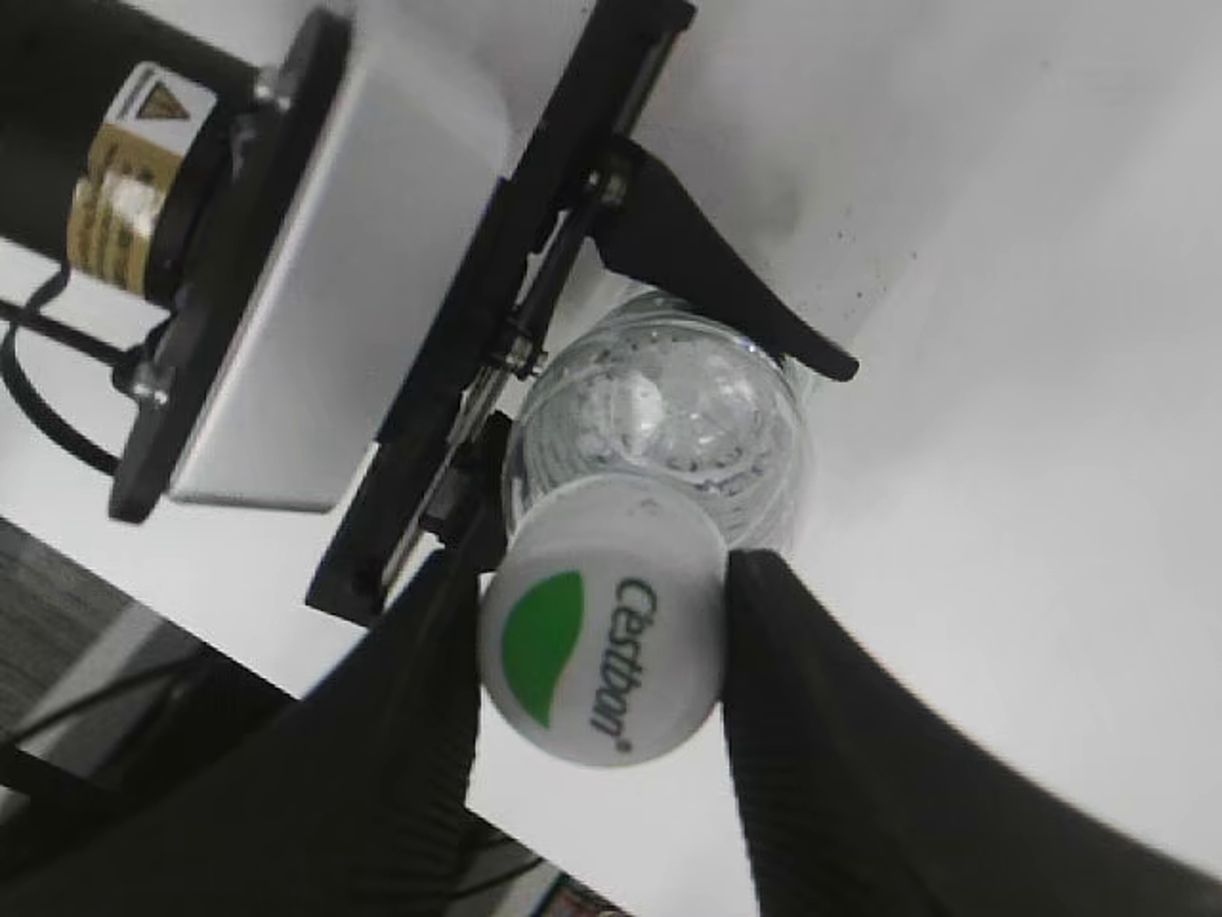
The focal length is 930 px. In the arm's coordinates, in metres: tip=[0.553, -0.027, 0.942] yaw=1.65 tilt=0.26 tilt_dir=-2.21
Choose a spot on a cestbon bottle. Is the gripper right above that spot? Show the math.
Cestbon bottle: pixel (659, 430)
Where the gripper would land: (606, 620)
Gap right in the image ≈ -0.001 m
Gap up in the image ≈ 0.010 m
Image right, in the arm's axes = (cos(yaw), sin(yaw)) = (cos(1.65), sin(1.65)) = (-0.079, 0.997)
Image up, in the arm's axes = (-sin(yaw), cos(yaw)) = (-0.997, -0.079)
Move = gap right × image right + gap up × image up = -0.001 × (-0.079, 0.997) + 0.010 × (-0.997, -0.079) = (-0.010, -0.002) m
New position = tip + move = (0.553, -0.027) + (-0.010, -0.002) = (0.543, -0.029) m
Length of the move = √((-0.010)² + (-0.002)²) = 0.010 m
Lined up (within 0.02 m)? 0.010 < 0.02, so yes
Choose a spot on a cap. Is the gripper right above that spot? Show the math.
Cap: pixel (602, 648)
Where the gripper would land: (606, 620)
Gap right in the image ≈ 0.001 m
Gap up in the image ≈ 0.002 m
Image right, in the arm's axes = (cos(yaw), sin(yaw)) = (cos(1.65), sin(1.65)) = (-0.079, 0.997)
Image up, in the arm's axes = (-sin(yaw), cos(yaw)) = (-0.997, -0.079)
Move = gap right × image right + gap up × image up = 0.001 × (-0.079, 0.997) + 0.002 × (-0.997, -0.079) = (-0.002, 0.001) m
New position = tip + move = (0.553, -0.027) + (-0.002, 0.001) = (0.551, -0.026) m
Length of the move = √((-0.002)² + 0.001²) = 0.002 m
Lined up (within 0.02 m)? 0.002 < 0.02, so yes
